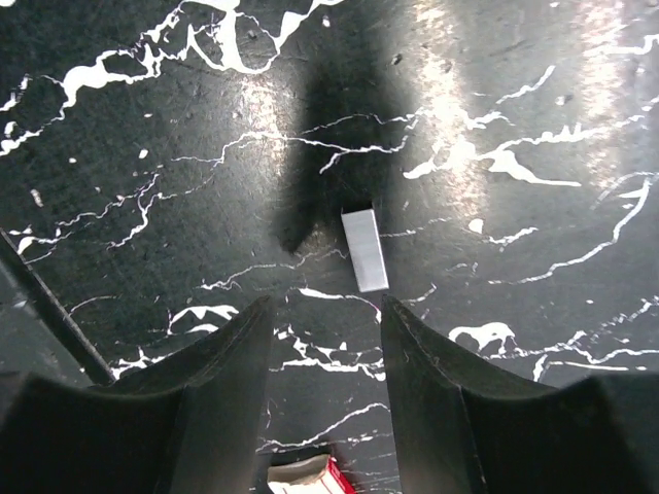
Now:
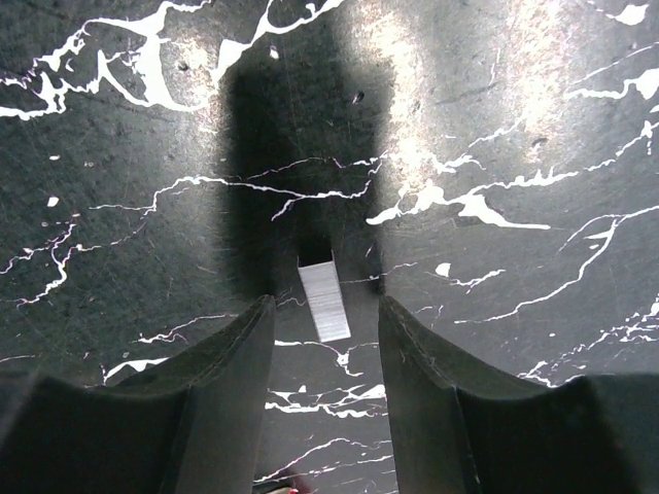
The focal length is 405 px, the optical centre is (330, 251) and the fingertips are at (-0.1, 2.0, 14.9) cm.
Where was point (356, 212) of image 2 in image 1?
[395, 166]
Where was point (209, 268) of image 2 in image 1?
[265, 217]
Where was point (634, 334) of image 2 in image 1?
out of view
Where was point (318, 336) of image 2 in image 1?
[359, 288]
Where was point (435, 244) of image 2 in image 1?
[467, 199]
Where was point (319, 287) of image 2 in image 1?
[360, 235]
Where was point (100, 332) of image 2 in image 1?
[170, 277]
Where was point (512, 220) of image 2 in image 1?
[542, 177]
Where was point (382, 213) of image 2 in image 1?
[418, 167]
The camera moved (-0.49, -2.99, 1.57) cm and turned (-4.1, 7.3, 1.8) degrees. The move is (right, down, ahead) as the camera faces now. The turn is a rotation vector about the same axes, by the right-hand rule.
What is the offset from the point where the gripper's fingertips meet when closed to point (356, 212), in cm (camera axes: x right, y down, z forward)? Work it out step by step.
In image 1: (395, 166)
Lens distortion: small
Without the rotation = (395, 166) rotated by (4.1, -7.3, -1.8) degrees = (340, 135)
Parallax in y = 135 − 212 = -77 px
Pixels from centre = 135 − 251 = -116 px
Depth = (focal length × move down − pixels from centre × move ahead) / parallax = (405 × (-2.99) − (-116) × 1.57) / (-77) = (-1210.95 − (-182.12)) / (-77) = -1028.83 / (-77) = 13.4 cm
Right of the camera = (x − centre x) × depth / focal length = (356 − 330) × 13.4 / 405 = 0.9 cm
Down from the camera = (y − centre y) × depth / focal length = (212 − 251) × 13.4 / 405 = -1.3 cm
Offset = (right, down, depth) − fingertips = (0.9, -1.3, 13.4) − (-0.1, 2.0, 14.9) = (1.0, -3.3, -1.5) cm
Between the fingers? no
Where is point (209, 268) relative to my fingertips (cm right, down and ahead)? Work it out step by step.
In image 1: (265, 217)
Lens distortion: small
Without the rotation = (265, 217) rotated by (4.1, -7.3, -1.8) degrees = (208, 189)
Parallax in y = 189 − 268 = -79 px
Pixels from centre = 189 − 251 = -62 px
Depth = (focal length × move down − pixels from centre × move ahead) / parallax = (405 × (-2.99) − (-62) × 1.57) / (-79) = (-1210.95 − (-97.34)) / (-79) = -1113.61 / (-79) = 14.1 cm
Right of the camera = (x − centre x) × depth / focal length = (209 − 330) × 14.1 / 405 = -4.2 cm
Down from the camera = (y − centre y) × depth / focal length = (268 − 251) × 14.1 / 405 = 0.6 cm
Offset = (right, down, depth) − fingertips = (-4.2, 0.6, 14.1) − (-0.1, 2.0, 14.9) = (-4.1, -1.4, -0.8) cm
Between the fingers? maybe
